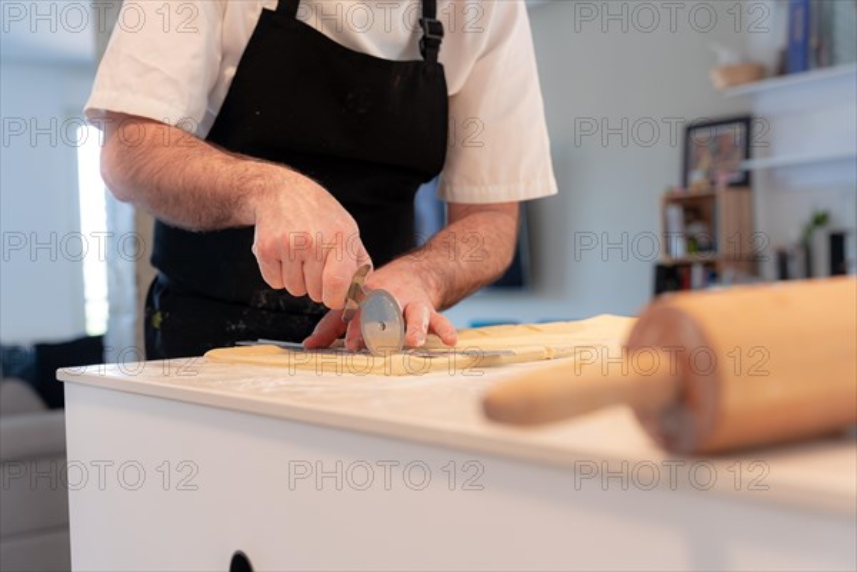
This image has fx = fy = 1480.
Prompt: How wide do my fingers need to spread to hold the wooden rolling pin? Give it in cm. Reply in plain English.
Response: Looks like 8.3 cm.

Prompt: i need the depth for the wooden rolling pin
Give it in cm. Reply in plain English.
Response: That's 77.2 cm.

